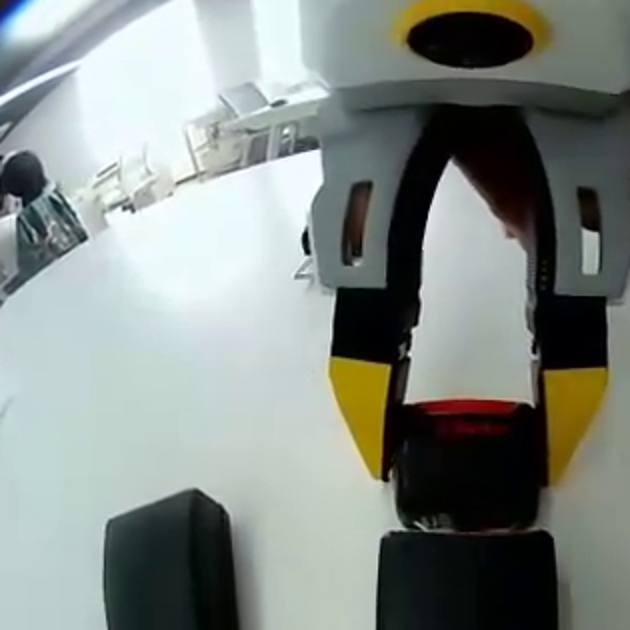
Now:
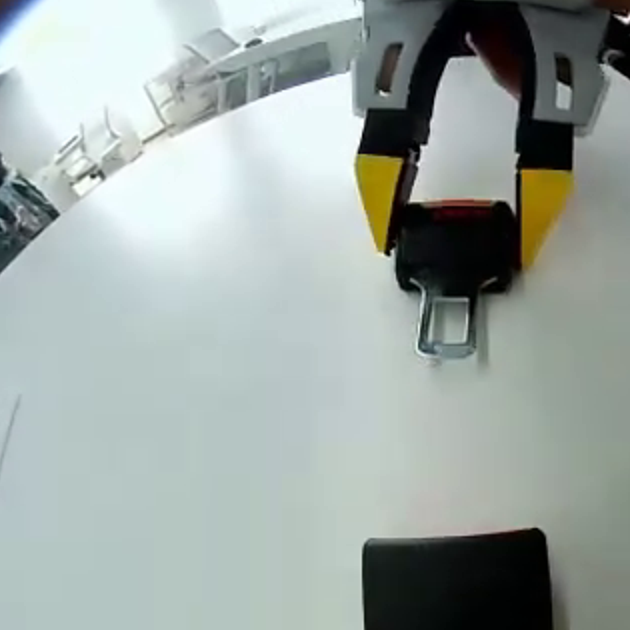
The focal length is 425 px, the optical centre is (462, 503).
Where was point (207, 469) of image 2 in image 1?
[106, 439]
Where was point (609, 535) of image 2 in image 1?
[360, 503]
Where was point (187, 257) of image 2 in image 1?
[146, 288]
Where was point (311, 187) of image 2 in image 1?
[245, 240]
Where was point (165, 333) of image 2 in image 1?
[113, 344]
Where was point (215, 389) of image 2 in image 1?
[129, 385]
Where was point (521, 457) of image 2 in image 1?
[304, 437]
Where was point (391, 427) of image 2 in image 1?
[222, 414]
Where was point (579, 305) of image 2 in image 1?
hidden
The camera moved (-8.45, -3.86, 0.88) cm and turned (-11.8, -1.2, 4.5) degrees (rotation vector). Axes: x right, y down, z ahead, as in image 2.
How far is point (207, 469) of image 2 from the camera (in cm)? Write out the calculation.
Match in image 1: (106, 439)
Lens distortion: too large to triangulate
Estimated depth ≈ 15.1 cm
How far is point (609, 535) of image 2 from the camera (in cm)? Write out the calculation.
Match in image 1: (360, 503)
Lens distortion: small
Without the rotation = (360, 503) rotated by (11.8, 1.2, -4.5) degrees = (364, 422)
Parallax in x = 364 - 609 = -245 px
Pixels from centre = 364 - 462 = -98 px
Depth = (focal length * move right - pixels from centre * move ahead) / parallax = (425 * (-8.45) - (-98) * 0.88) / (-245) = (-3591.25 - (-86.24)) / (-245) = -3505.01 / (-245) = 14.3 cm
